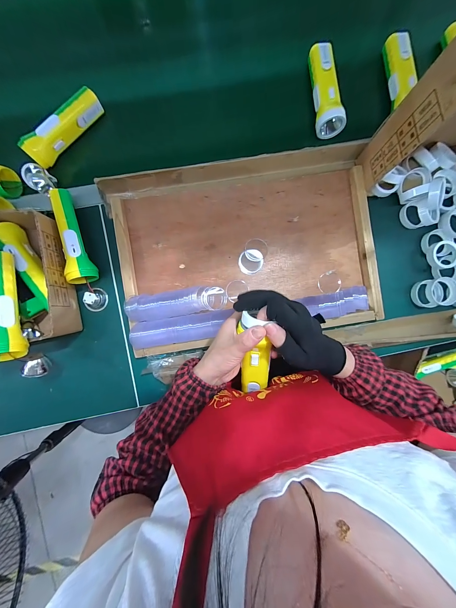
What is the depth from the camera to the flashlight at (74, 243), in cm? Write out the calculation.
Edges: (64, 189), (83, 284)
True size across the view ≈ 17.5 cm
Size in the image = sqrt((83 - 64)^2 + (284 - 189)^2) = 97 px
Focal length ≈ 220 px
Distance from the camera = focal length * true size / size in the image = 220 * 17.5 / 97 = 39.7 cm
